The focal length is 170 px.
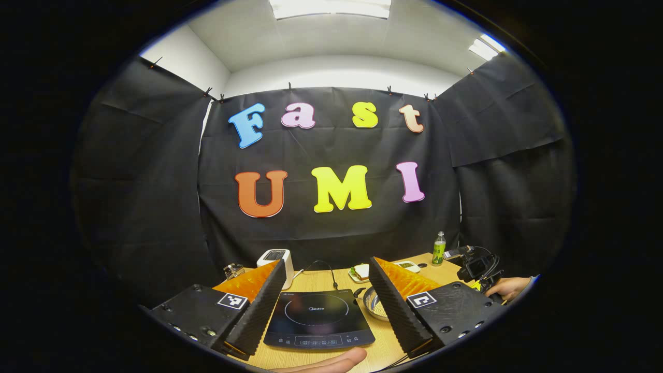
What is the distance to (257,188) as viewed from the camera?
2.917 feet

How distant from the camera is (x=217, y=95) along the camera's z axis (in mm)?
963

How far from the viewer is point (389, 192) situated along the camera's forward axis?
3.183 ft

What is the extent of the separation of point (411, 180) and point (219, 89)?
2.581 m

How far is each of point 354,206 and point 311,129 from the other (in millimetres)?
614

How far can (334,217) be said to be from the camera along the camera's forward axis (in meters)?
0.922

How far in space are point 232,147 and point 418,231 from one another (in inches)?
52.09

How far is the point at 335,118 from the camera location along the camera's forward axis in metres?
1.042

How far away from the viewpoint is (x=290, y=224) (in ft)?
2.908

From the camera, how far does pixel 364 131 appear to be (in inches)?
41.13

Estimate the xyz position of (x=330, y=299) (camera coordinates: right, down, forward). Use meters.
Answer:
(0.000, 0.420, 0.438)

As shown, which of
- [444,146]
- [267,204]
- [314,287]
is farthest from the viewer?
[444,146]

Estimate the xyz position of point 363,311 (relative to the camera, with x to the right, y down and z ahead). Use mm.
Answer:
(100, 415, 353)

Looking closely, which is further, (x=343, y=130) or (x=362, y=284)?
(x=343, y=130)

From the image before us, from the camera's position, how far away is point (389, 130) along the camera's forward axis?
106.5 centimetres

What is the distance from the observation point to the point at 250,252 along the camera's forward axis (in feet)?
2.647

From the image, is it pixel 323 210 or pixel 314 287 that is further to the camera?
pixel 323 210

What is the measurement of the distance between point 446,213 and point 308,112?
1.237 m

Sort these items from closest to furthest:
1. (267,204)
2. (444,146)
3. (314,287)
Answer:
(314,287) → (267,204) → (444,146)

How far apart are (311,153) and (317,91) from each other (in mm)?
637

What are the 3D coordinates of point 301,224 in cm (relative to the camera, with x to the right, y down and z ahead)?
(-16.2, 22.6, 89.5)

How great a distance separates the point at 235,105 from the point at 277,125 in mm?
452

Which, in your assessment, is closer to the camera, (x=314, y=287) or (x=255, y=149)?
(x=314, y=287)
